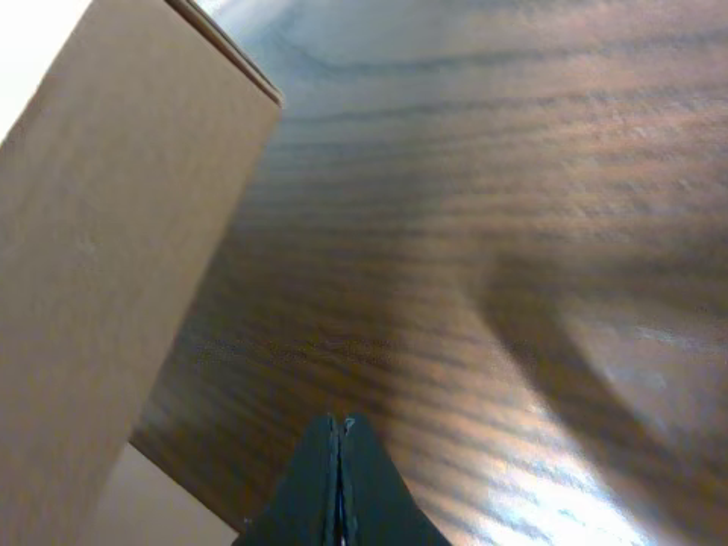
The photo places the spot at pixel 727,132 at a depth of 9.9 cm.
The camera is separated from the spot at pixel 684,247 by 10.1 cm.
The range from the camera to the spot at pixel 31,141 is 7.7 cm.
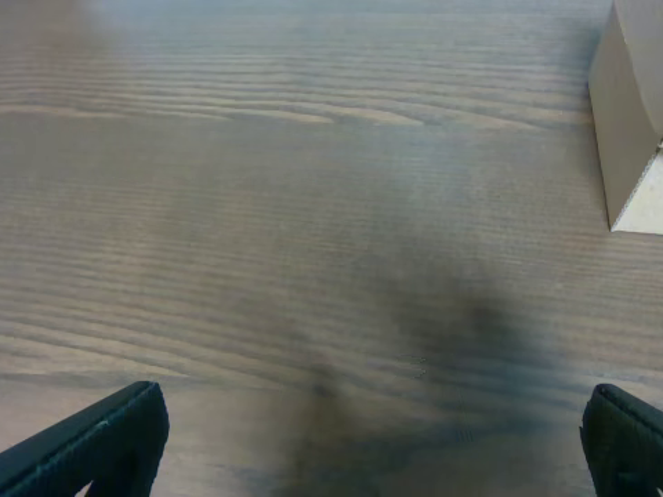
The photo places the spot at pixel 351,53 at a depth of 35.0 cm.
The camera is separated from the spot at pixel 424,287 by 22.1 cm.
The range from the camera to the spot at pixel 437,144 is 27.7 cm.
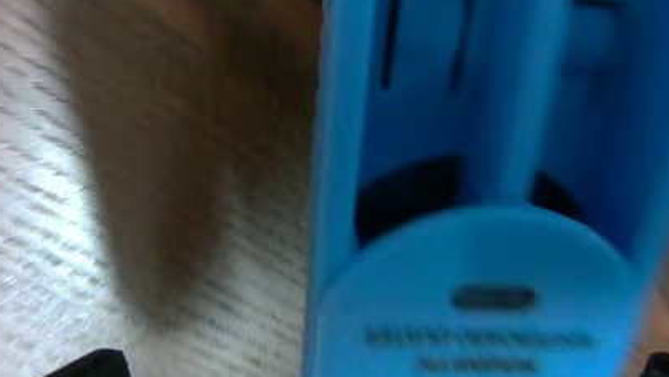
The photo places the spot at pixel 439,264 at a depth of 7.5 cm.
The camera is separated from the spot at pixel 518,213 by 7.2 cm.
The range from the camera to the spot at pixel 385,276 is 7.6 cm.
